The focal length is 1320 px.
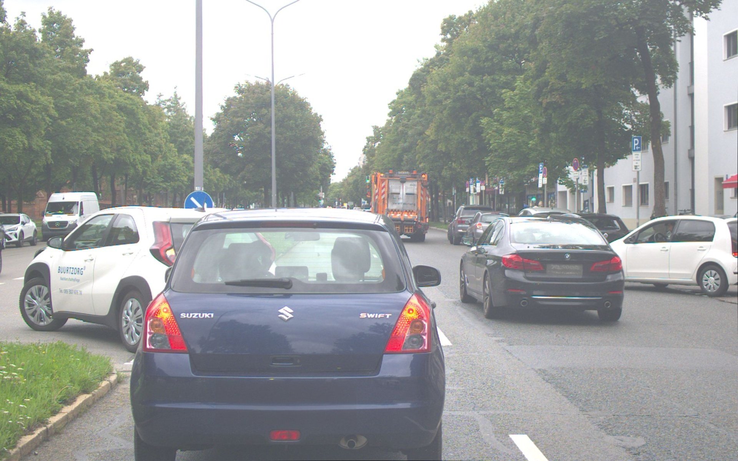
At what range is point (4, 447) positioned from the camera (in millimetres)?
7279

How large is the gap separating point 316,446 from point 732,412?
4.64m

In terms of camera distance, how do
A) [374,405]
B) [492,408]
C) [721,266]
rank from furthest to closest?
[721,266] → [492,408] → [374,405]

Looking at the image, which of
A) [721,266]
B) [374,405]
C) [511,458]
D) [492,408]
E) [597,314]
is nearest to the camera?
[374,405]

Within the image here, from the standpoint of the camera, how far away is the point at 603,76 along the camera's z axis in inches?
1432

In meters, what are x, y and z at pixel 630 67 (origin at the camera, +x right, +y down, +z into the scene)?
(7.01, -4.19, 35.02)

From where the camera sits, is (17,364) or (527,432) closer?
(527,432)

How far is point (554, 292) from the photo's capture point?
1666cm

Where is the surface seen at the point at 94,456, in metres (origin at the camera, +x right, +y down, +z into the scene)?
(-1.67, 1.40, 8.07)

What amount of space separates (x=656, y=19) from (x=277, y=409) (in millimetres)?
27660

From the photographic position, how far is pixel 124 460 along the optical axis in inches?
274

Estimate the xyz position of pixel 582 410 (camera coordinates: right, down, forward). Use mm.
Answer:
(1661, 1405, 10107)

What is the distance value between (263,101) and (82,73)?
440 inches

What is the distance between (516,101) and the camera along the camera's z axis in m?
58.6

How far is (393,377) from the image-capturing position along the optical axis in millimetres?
6737

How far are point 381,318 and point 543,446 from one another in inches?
85.8

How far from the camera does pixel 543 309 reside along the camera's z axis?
16.8m

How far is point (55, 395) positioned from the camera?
8.97m

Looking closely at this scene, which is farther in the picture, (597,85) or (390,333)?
(597,85)

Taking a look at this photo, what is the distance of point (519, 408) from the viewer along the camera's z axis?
33.1 feet

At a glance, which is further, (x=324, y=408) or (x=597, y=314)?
(x=597, y=314)

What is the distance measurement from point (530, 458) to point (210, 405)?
2286 millimetres

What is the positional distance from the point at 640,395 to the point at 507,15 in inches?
1959
